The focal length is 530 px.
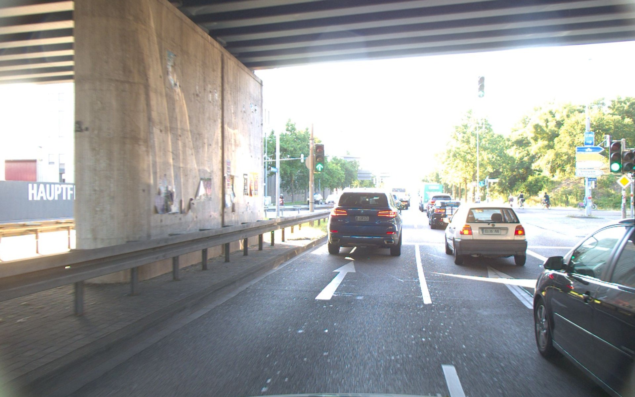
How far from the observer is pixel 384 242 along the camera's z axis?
13.4m

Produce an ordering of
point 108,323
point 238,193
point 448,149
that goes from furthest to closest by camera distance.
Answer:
point 448,149 > point 238,193 > point 108,323

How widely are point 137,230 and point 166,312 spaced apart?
2.55 meters

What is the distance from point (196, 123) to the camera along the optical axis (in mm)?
10966

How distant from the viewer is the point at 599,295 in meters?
4.12

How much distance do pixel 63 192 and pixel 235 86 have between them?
30.3 meters

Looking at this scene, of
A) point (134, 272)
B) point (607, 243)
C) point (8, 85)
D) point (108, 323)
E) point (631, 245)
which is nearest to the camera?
point (631, 245)

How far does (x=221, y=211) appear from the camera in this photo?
12590 mm

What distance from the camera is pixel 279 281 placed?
977 centimetres

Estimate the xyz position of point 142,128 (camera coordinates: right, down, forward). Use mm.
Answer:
(-2903, -1028, 8607)

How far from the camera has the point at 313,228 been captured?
67.1ft

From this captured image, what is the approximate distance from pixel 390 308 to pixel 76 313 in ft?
13.3

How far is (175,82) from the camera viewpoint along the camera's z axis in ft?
32.3

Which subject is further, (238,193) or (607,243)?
(238,193)

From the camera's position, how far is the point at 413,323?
670cm

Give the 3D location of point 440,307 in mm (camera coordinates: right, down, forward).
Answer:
(1687, 1530, 7649)

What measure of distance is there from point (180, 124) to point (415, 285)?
522 cm

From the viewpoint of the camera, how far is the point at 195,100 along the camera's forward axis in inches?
430

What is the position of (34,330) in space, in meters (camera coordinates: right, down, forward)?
(-2.93, 1.31, 5.43)

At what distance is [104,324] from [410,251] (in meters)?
10.8

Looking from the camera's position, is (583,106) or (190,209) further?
(583,106)

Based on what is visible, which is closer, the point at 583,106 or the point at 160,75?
the point at 160,75

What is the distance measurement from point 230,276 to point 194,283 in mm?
921
